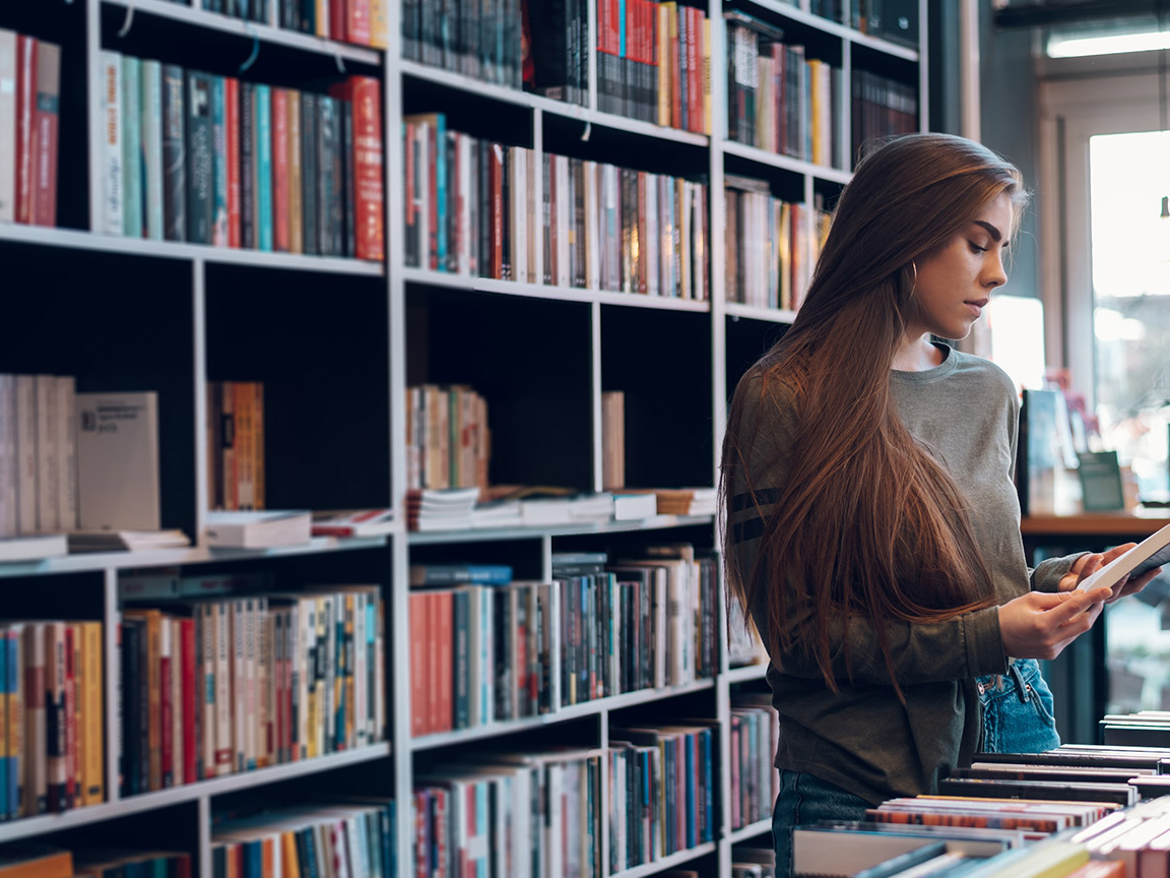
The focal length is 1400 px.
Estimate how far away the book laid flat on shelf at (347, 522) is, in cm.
213.7
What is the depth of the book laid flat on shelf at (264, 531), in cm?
194.8
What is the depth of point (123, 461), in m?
1.909
